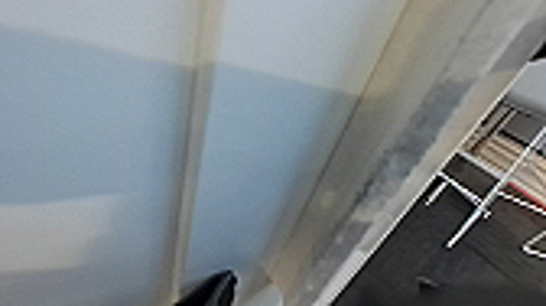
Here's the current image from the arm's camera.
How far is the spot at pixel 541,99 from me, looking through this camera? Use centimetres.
120.0 centimetres from the camera.
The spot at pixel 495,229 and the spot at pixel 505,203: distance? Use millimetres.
It's about 414 millimetres.
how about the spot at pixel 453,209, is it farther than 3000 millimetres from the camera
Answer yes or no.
No.
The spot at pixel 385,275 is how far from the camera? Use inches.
That's 52.6 inches.
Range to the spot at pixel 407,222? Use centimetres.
164.8 centimetres from the camera.
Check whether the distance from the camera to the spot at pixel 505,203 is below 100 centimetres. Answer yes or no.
No.
